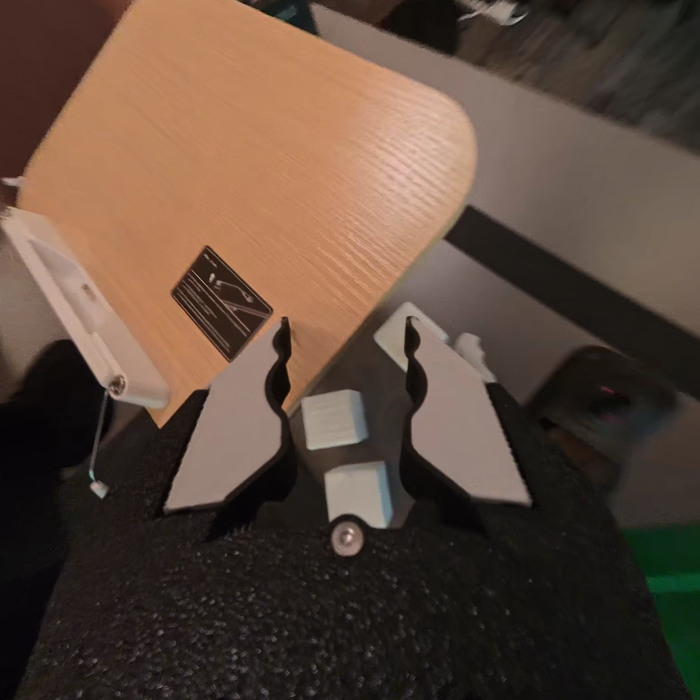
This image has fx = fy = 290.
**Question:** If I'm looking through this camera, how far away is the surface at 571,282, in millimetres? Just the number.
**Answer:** 288

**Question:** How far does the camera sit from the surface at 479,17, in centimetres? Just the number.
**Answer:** 129.2

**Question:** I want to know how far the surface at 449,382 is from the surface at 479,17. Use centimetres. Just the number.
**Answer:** 197.2

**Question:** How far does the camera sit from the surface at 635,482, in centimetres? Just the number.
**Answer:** 24.6

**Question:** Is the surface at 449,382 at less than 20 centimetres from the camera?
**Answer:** Yep.

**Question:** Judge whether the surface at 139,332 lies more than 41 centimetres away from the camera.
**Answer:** Nope.

